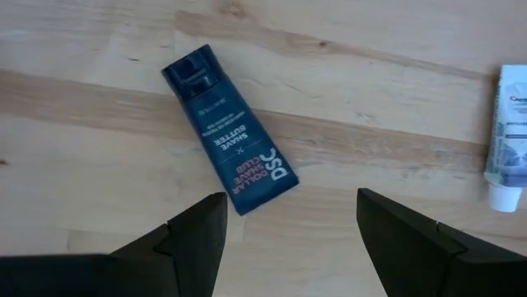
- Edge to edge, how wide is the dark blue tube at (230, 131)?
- Side to side, the width of the dark blue tube at (230, 131) is about 3.4cm.
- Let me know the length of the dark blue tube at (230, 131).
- The maximum extent of the dark blue tube at (230, 131) is roughly 10.3cm.
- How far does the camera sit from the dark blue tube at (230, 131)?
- The dark blue tube at (230, 131) lies at roughly 15.0cm from the camera.
